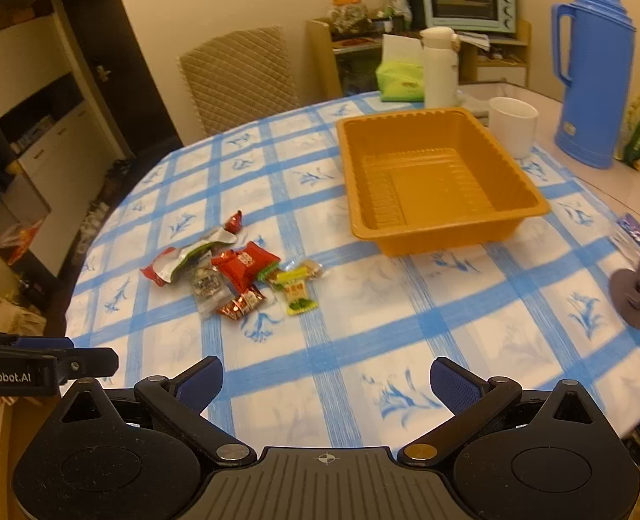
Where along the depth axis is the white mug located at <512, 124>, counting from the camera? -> 389 mm
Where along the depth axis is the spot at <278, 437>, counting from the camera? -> 247 mm
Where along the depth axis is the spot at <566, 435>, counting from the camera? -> 47 mm
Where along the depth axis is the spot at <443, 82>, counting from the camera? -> 511 mm
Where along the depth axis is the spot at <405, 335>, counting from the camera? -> 288 mm
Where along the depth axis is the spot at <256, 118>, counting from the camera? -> 1239 mm
